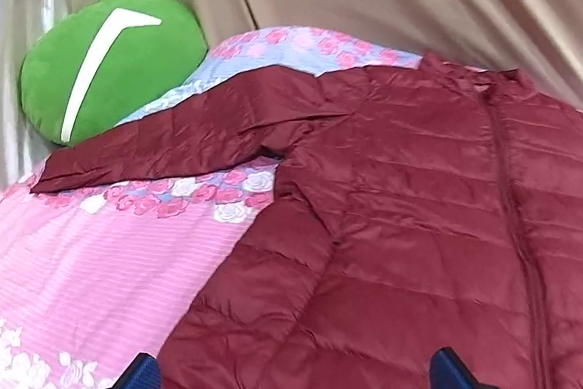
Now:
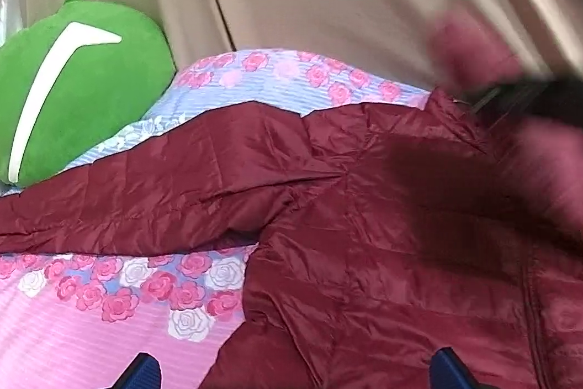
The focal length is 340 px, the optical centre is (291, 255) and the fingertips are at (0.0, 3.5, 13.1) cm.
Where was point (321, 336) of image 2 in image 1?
[333, 207]
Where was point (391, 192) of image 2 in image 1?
[388, 124]
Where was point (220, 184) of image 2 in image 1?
[253, 120]
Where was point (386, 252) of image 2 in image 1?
[385, 162]
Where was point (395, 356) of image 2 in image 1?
[392, 219]
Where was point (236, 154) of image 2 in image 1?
[265, 99]
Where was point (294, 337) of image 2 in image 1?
[313, 207]
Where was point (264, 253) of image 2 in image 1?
[290, 162]
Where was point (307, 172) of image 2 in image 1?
[322, 111]
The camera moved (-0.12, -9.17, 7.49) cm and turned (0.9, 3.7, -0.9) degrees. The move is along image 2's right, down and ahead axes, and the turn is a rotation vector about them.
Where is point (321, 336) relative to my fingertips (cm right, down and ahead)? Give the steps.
In image 1: (333, 207)
Lens distortion: small
With the camera's turn undone = (333, 207) rotated by (-0.9, -3.7, 0.9) degrees = (311, 213)
Shift in y = 213 − 336 = -123 px
Pixels from centre = 213 − 255 = -42 px
Depth = (focal length × move down − pixels from centre × move ahead) ÷ shift = (340 × (-9.17) − (-42) × 7.49) ÷ (-123) = (-3117.8 − (-314.58)) ÷ (-123) = -2803.22 ÷ (-123) = 22.8 cm
Right of the camera ≈ 2.0 cm
Down from the camera ≈ 5.6 cm
Offset = (right, down, depth) − fingertips = (2.0, 5.6, 22.8) − (0.0, 3.5, 13.1) = (2.0, 2.1, 9.7) cm
Between the fingers? no
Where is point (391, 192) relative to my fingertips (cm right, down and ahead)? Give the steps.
In image 1: (388, 124)
Lens distortion: too large to triangulate
Depth ≈ 31.9 cm
Right of the camera ≈ 9.7 cm
Down from the camera ≈ -6.2 cm
Offset = (right, down, depth) − fingertips = (9.7, -6.2, 31.9) − (0.0, 3.5, 13.1) = (9.7, -9.7, 18.8) cm
Between the fingers? no
